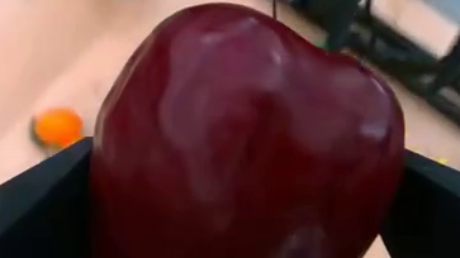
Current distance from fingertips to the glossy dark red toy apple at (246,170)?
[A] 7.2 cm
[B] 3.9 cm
B
